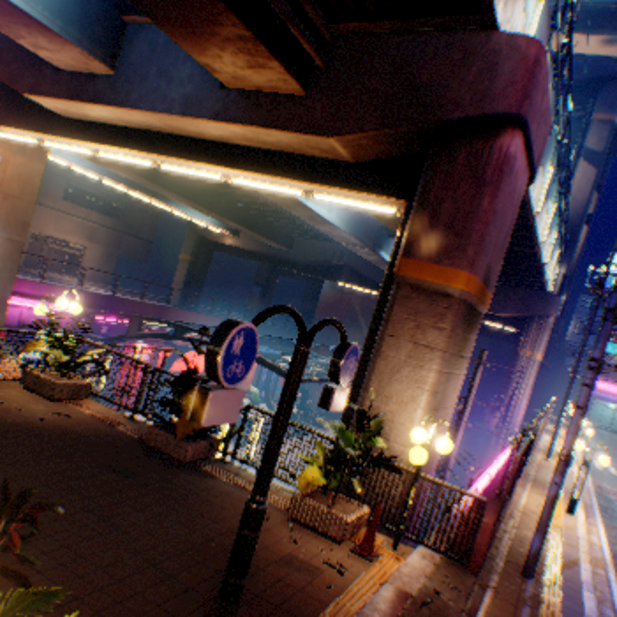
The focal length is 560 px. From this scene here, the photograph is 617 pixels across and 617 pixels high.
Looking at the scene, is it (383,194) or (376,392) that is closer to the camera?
(376,392)

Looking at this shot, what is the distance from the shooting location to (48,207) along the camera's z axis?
50.7 metres

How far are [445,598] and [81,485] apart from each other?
5.59 meters

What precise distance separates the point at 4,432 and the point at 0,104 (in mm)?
13060

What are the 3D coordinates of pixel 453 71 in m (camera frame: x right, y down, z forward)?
(2.63, -4.29, 10.53)

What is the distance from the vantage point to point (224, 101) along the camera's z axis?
41.2ft

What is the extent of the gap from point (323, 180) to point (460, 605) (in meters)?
8.92

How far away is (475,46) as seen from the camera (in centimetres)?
1043

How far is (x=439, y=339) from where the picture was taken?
1069 centimetres

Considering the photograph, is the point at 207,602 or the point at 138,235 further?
the point at 138,235

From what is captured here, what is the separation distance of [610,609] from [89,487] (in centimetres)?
977

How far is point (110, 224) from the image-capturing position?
189ft

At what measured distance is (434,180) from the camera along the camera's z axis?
36.0ft

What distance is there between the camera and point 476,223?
10.6m

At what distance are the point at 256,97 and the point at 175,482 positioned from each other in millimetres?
8040

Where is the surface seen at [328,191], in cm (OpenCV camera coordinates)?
(45, -270, 1326)

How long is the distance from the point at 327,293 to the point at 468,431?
31669mm

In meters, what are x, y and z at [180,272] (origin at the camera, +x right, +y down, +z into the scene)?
(-12.10, -3.32, 53.06)

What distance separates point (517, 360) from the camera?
132 ft

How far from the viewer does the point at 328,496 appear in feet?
31.9

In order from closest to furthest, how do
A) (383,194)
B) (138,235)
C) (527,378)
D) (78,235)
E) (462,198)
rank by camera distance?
(462,198) → (383,194) → (527,378) → (78,235) → (138,235)

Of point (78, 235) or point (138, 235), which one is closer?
point (78, 235)

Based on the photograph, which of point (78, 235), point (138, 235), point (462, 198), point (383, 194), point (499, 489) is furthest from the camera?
point (138, 235)
